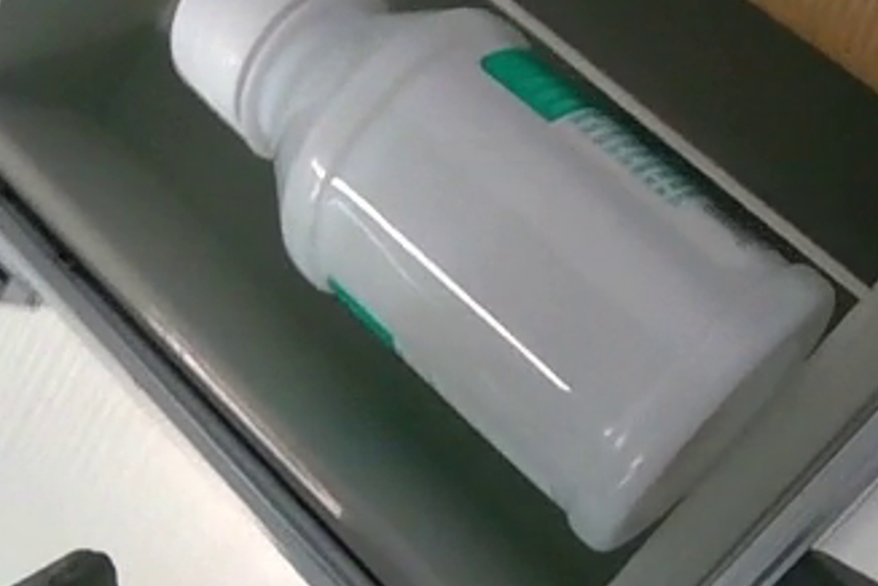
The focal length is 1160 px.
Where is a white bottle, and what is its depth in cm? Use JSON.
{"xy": [527, 254], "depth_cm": 14.1}
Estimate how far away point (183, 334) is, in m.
0.176
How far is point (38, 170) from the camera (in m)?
0.191
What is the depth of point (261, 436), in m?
0.166
